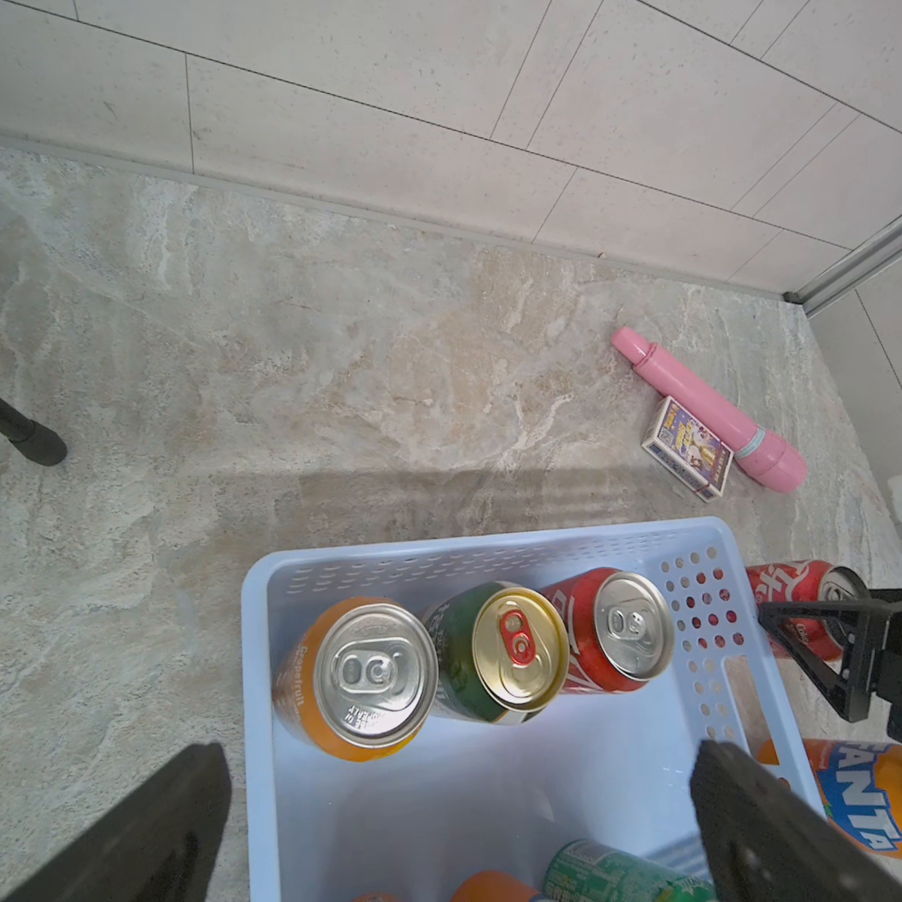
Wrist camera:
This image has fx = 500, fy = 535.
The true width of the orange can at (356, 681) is 6 cm.
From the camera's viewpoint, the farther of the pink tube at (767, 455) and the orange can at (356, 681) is the pink tube.
